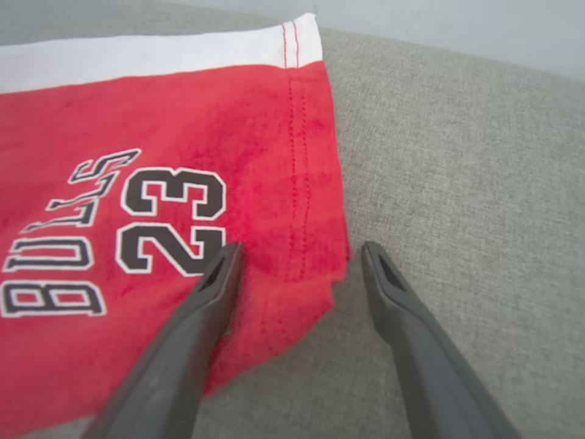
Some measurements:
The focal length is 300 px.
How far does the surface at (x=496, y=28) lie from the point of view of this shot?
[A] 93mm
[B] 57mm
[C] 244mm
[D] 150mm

C

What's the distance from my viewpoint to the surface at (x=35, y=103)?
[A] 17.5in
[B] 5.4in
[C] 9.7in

B

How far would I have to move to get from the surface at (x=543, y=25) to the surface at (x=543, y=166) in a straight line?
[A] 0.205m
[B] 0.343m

A

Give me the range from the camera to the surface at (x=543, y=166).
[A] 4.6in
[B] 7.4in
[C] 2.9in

A

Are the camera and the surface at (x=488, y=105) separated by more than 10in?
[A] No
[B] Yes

A

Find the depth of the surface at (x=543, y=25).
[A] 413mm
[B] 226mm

B

